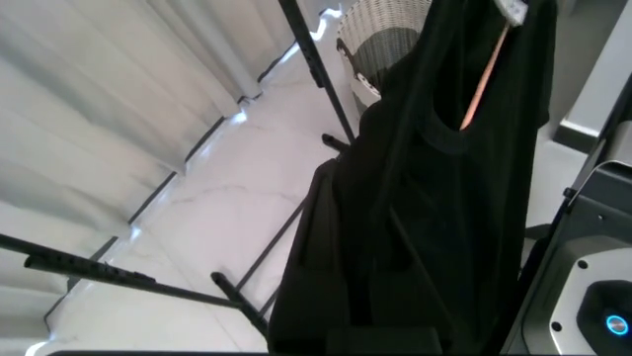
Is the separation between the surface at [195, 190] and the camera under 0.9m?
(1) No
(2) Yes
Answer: 1
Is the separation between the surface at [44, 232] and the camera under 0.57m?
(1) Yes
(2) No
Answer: 2
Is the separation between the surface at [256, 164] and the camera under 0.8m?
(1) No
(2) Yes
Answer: 1
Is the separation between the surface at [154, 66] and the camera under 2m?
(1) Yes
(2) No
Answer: 1
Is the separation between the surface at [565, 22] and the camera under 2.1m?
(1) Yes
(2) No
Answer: 1
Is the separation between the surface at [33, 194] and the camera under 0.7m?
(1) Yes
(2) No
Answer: 2
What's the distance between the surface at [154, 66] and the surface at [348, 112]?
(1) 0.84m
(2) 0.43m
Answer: 1
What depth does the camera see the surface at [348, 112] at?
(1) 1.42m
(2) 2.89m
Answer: 1
